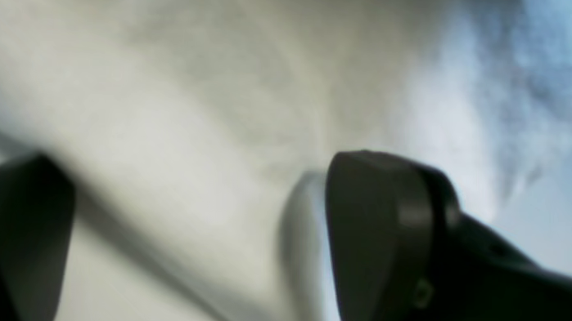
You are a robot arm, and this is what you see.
Prompt: farther from camera: pixel [356, 225] or pixel [269, 139]?
Response: pixel [269, 139]

Prompt: So is pixel [324, 295] further from the camera than 60 mm, would you say? (Y/N)
Response: Y.

Prompt: Is pixel [20, 190] or pixel [80, 223] the nearer one?
Response: pixel [20, 190]

